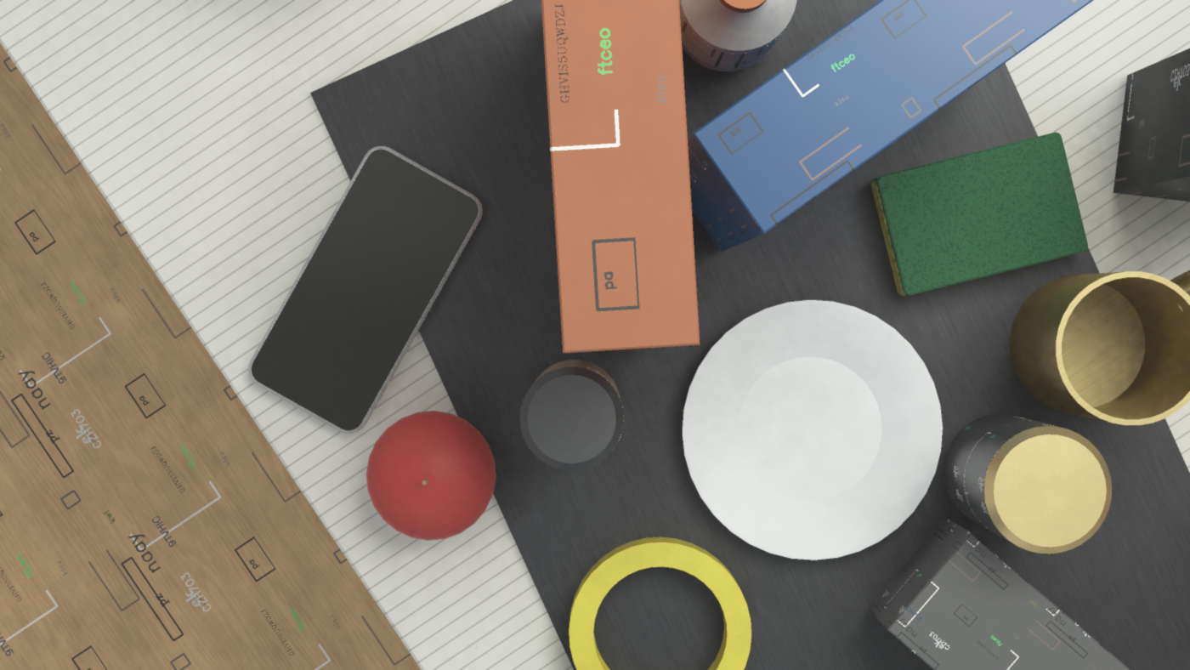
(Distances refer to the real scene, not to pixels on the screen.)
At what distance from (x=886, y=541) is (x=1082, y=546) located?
114 millimetres

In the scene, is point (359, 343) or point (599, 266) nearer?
point (599, 266)

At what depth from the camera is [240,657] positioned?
1930mm

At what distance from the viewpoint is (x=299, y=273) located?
1.081 metres

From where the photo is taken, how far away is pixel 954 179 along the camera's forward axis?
1.059 metres

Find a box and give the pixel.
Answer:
(620, 174)

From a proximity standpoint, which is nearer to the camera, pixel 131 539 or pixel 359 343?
pixel 359 343

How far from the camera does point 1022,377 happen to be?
42.40 inches

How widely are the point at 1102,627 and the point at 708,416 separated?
26.0cm

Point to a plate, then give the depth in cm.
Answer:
(812, 429), 108.5 cm

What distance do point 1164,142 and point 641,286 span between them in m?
0.380

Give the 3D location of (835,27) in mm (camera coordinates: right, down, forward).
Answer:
(139, -177, 1085)

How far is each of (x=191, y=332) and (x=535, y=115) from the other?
3.045ft

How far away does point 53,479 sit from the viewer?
1927mm

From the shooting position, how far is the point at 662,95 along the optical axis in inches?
29.84

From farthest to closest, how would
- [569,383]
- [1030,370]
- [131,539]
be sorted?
1. [131,539]
2. [1030,370]
3. [569,383]

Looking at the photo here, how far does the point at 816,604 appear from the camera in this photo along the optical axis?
109.1cm

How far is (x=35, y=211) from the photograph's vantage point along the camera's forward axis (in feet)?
6.307

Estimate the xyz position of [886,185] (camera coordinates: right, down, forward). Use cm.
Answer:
(16.4, -8.4, 105.9)
